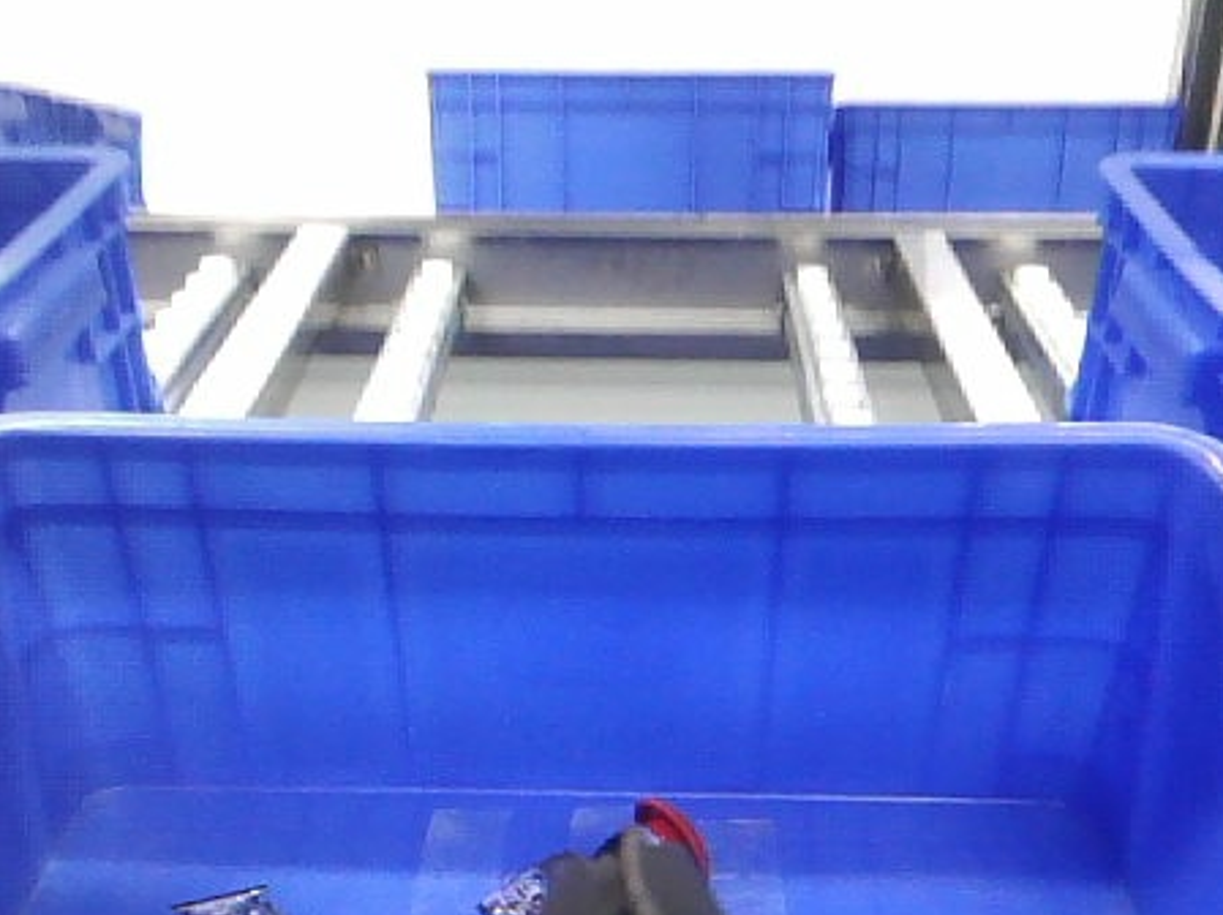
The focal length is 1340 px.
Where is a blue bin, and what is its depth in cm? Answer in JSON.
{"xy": [527, 142], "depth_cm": 145.7}
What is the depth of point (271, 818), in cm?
52.4
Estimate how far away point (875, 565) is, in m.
0.475
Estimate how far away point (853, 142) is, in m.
1.782
